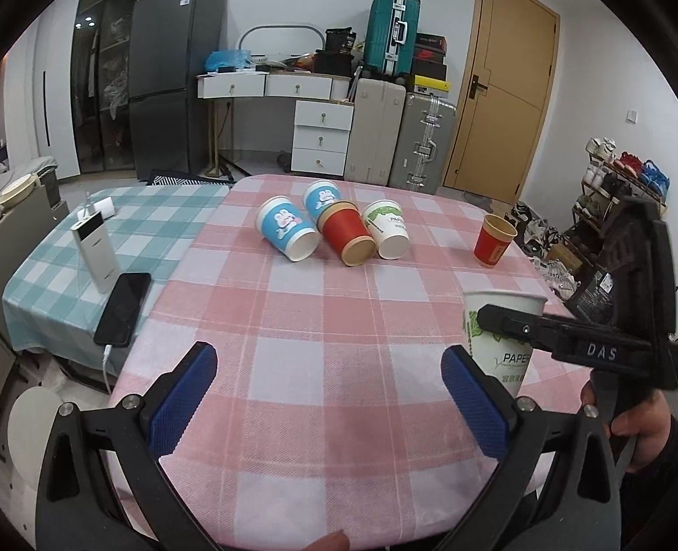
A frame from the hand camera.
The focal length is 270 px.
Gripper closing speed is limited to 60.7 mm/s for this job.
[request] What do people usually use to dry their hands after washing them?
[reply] a towel
[request] I want to know how far the red cup at (494, 240) is from the teal checked cloth at (130, 220). Report lengths in cm. Answer in JSON.
[reply] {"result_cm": 87.7}
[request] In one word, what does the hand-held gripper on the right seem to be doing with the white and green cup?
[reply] Grasping
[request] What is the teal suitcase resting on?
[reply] another suitcase
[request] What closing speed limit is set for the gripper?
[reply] 60.7 mm/s
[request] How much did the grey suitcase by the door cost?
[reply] The photo doesn't show what the suitcase cost, so I can't tell.
[request] Quick check: how far is the spot at (230, 424) from the black phone at (124, 308)? Report lengths in cm. Answer in JSON.
[reply] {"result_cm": 32.1}
